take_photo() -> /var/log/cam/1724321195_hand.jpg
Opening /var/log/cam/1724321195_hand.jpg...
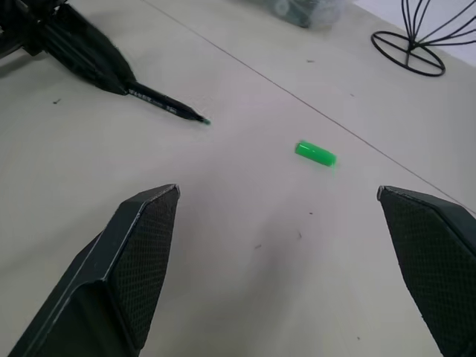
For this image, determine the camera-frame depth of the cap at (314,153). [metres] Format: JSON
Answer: {"answer_m": 0.259}
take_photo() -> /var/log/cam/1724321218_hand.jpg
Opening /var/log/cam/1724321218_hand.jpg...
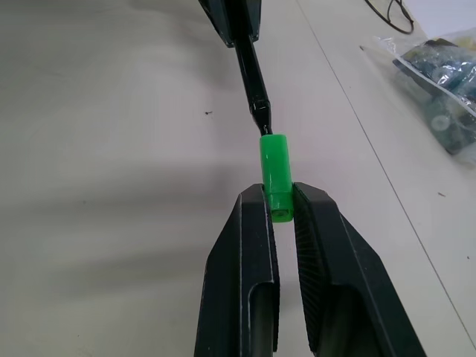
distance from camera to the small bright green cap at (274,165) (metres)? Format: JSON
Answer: {"answer_m": 0.103}
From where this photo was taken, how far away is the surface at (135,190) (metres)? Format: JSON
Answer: {"answer_m": 0.167}
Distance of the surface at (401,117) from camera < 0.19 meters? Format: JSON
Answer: {"answer": false}
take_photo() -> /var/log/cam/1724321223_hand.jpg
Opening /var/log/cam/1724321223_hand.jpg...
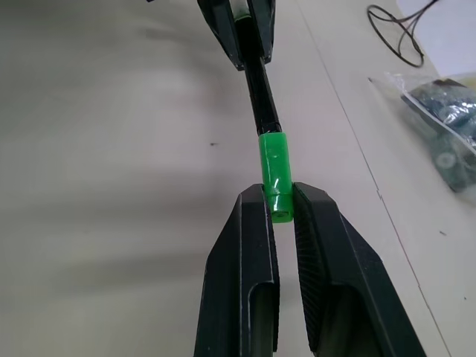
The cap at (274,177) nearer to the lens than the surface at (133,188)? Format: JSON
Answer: {"answer": true}
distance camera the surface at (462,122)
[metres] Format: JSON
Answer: {"answer_m": 0.355}
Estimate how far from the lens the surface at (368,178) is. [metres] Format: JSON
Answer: {"answer_m": 0.320}
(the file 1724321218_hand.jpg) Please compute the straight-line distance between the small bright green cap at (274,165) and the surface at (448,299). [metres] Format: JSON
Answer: {"answer_m": 0.268}
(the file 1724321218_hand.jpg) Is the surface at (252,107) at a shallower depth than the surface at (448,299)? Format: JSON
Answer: {"answer": true}
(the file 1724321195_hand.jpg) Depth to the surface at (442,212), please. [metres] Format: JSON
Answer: {"answer_m": 0.071}
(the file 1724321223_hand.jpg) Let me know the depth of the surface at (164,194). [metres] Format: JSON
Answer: {"answer_m": 0.187}
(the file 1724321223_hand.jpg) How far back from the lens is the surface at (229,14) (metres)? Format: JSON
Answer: {"answer_m": 0.147}
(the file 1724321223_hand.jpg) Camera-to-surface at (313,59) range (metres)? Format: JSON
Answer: {"answer_m": 0.380}
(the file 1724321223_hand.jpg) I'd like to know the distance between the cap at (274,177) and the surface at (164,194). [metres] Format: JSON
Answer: {"answer_m": 0.104}
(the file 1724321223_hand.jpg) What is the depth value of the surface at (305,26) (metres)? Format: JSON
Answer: {"answer_m": 0.408}
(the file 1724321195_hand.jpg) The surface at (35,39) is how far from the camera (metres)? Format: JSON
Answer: {"answer_m": 0.231}
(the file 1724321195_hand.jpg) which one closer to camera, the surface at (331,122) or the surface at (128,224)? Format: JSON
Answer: {"answer": "surface at (128,224)"}
